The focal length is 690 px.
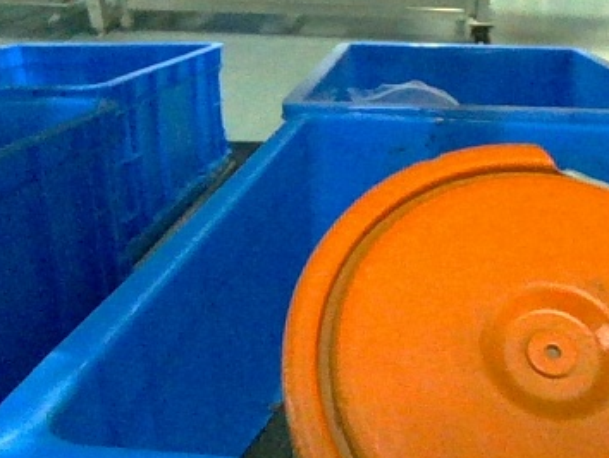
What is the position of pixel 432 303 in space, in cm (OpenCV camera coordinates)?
(1.2, 0.7, 6.3)

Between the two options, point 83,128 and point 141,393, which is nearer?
point 141,393

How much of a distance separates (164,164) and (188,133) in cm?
9.0

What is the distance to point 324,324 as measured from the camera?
6.4cm

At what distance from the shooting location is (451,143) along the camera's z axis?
54.5 centimetres

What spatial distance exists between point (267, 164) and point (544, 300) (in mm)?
362

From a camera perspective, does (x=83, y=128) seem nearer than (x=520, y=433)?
No

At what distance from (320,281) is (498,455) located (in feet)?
0.074

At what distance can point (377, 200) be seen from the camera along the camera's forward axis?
69mm

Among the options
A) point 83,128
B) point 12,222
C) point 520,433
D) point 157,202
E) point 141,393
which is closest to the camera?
point 520,433

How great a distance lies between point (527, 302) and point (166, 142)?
0.754m

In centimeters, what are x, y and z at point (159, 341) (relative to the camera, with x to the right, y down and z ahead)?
(-5.1, 4.1, 25.5)

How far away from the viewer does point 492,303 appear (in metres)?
0.062

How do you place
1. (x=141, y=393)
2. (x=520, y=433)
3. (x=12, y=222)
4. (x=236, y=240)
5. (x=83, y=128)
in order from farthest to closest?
1. (x=83, y=128)
2. (x=12, y=222)
3. (x=236, y=240)
4. (x=141, y=393)
5. (x=520, y=433)

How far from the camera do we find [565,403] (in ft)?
0.195

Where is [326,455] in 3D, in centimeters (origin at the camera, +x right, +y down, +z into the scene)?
(0.2, 2.0, 6.2)

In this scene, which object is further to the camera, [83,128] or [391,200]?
[83,128]

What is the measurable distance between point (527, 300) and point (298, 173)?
17.77 inches

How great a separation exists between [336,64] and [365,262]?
0.768 m

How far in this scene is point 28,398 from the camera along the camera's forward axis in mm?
197

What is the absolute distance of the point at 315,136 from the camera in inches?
21.61

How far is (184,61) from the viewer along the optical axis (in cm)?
84.9

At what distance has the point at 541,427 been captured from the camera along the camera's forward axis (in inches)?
2.34
